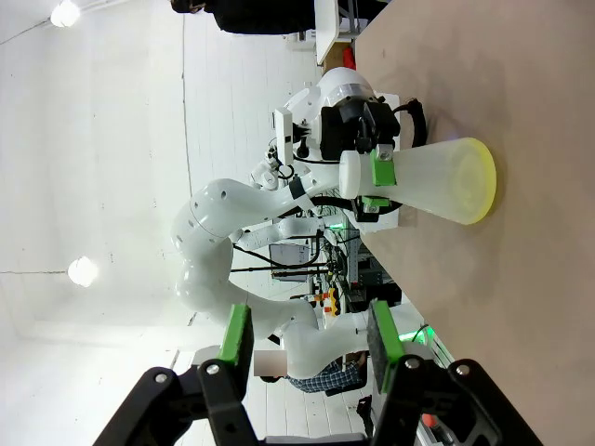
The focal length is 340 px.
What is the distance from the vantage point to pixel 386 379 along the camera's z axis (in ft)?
0.348

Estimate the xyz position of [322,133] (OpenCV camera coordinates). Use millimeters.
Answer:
(30, -123, 425)

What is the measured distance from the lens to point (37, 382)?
2.636 meters

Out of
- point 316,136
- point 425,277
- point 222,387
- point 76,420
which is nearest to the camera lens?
point 222,387

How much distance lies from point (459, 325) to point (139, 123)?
14.131 ft

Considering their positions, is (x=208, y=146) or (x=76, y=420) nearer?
(x=76, y=420)

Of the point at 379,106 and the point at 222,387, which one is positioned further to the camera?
the point at 379,106

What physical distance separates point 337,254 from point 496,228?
71.20 inches

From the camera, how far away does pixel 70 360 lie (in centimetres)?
306.8

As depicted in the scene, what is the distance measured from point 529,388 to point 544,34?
0.349 meters

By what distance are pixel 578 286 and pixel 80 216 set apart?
4900 mm

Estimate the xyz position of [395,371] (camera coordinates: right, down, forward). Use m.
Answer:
(0.030, 0.045, 0.097)

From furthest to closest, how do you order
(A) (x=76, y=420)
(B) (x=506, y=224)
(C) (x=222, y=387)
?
1. (A) (x=76, y=420)
2. (B) (x=506, y=224)
3. (C) (x=222, y=387)

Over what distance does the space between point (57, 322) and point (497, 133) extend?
200.77 inches

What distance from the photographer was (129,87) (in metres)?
3.639

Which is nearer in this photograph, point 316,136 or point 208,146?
point 316,136

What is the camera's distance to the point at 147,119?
12.491ft

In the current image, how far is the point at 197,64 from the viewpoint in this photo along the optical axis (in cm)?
373.4

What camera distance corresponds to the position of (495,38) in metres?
0.286

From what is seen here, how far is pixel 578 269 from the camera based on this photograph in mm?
212

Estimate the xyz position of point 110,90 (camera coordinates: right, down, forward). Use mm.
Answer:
(-2421, -1764, 3589)

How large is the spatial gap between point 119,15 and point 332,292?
4272 mm

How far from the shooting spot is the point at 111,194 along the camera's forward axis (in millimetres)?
3947
